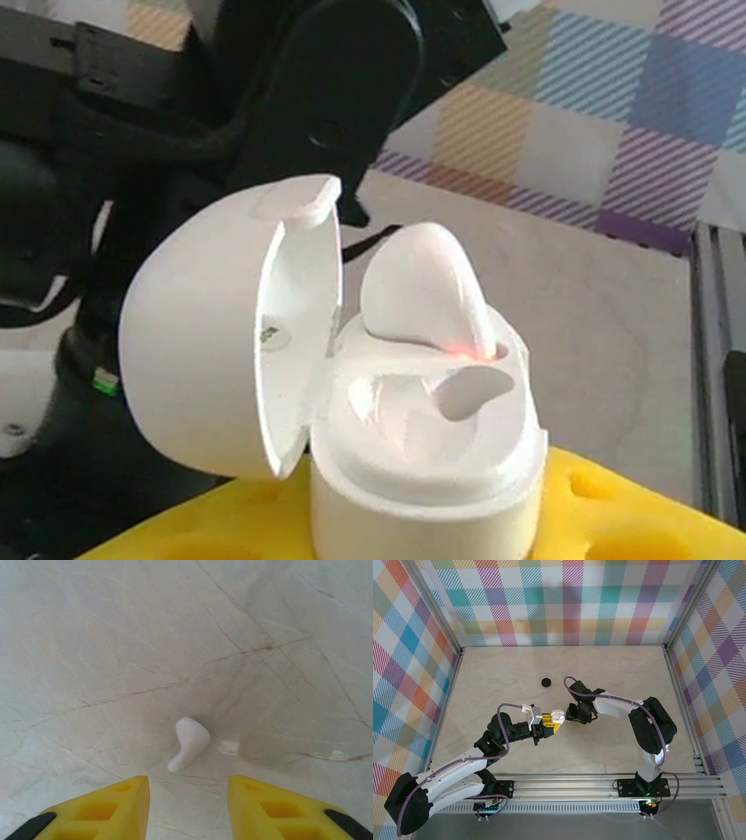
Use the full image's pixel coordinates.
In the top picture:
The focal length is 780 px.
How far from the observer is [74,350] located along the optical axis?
0.224m

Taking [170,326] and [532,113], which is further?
[532,113]

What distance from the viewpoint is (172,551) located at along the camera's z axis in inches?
2.67

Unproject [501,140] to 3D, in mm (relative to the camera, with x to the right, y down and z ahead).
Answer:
(126, -136, 744)

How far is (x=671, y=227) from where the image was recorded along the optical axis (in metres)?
0.729

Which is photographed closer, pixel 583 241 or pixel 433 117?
pixel 583 241

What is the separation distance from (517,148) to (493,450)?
70.6cm

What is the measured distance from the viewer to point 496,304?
1.827 ft

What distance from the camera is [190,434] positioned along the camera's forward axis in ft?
0.231

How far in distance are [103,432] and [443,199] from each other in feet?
1.620

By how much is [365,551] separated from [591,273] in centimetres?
57.8

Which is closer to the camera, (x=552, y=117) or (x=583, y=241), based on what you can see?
(x=583, y=241)

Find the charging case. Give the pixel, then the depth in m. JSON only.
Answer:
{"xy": [427, 527], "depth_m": 0.060}

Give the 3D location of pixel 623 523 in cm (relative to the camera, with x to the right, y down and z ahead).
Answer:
(2.2, 2.2, 6.9)

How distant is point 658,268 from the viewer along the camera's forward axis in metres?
0.634

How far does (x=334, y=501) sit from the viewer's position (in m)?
0.063

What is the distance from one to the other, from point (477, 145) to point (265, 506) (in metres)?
0.707

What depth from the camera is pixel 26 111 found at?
0.581ft
